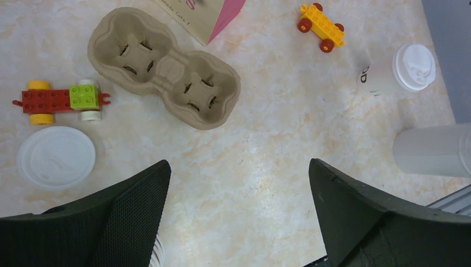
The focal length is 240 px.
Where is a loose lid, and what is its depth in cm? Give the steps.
Pixel: (55, 157)
Edges: (56, 126), (56, 189)
Span in the image = 189 − 126 = 63 px
True span ≈ 9.1 cm
Depth = focal length × true span / span in the image = 240 × 9.1 / 63 = 34.7 cm
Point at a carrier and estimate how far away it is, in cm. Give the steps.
Pixel: (164, 67)
Edges: (96, 27), (231, 111)
Span in the image = √((231 − 96)² + (111 − 27)²) = 159 px
True span ≈ 21.3 cm
Depth = focal length × true span / span in the image = 240 × 21.3 / 159 = 32.2 cm
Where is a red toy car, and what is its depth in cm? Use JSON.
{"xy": [58, 100], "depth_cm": 34.4}
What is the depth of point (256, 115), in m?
0.46
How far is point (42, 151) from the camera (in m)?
0.34
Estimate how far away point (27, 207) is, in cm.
34.6
